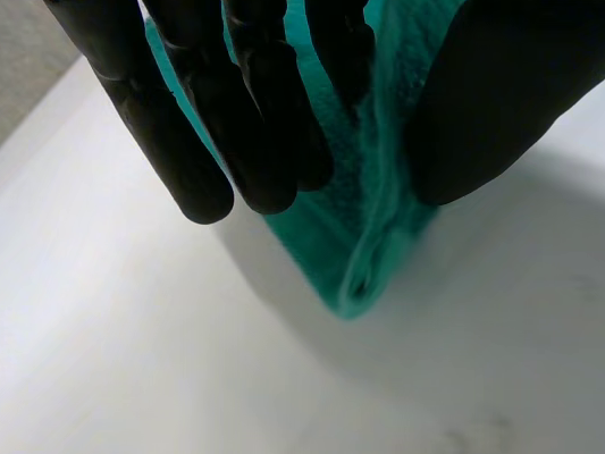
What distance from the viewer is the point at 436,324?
11.0 centimetres

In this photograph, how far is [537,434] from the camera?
0.092 m

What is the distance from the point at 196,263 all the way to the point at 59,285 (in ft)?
0.340

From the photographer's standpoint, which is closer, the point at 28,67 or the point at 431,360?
the point at 431,360

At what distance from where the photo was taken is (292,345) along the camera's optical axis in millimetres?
123

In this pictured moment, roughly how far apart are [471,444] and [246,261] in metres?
0.084

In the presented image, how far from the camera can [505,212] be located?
0.116 metres

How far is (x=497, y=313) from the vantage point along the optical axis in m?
0.105

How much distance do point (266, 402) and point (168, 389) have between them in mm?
40

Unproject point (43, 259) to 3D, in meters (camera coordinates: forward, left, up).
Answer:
(0.254, 0.145, -0.018)

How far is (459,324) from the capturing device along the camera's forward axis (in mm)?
107

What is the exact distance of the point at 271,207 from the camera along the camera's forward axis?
12.5 centimetres

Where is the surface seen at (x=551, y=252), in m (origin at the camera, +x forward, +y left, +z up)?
(0.107, -0.061, -0.006)

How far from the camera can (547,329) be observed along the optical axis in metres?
0.100

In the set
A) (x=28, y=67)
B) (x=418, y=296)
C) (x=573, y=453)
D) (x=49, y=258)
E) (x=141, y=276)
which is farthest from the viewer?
(x=28, y=67)

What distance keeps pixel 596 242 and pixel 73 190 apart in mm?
280

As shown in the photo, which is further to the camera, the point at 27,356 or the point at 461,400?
the point at 27,356

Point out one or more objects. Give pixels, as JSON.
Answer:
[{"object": "towel", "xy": [376, 250]}]
